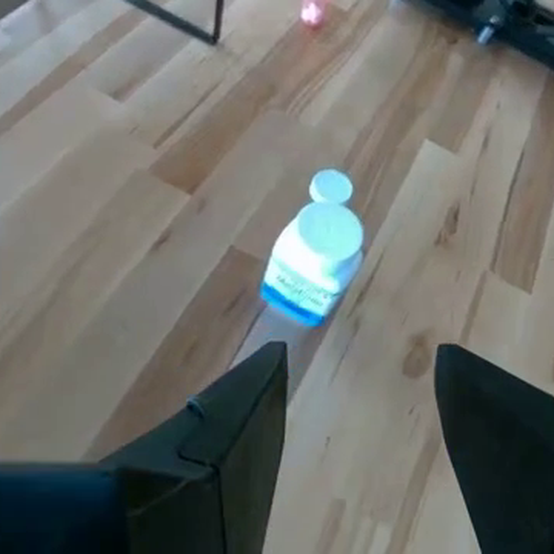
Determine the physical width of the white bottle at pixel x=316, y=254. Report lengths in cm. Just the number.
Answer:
4.8
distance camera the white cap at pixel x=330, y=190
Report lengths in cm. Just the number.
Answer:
31.7
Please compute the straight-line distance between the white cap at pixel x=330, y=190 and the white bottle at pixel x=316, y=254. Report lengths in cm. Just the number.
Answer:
6.5
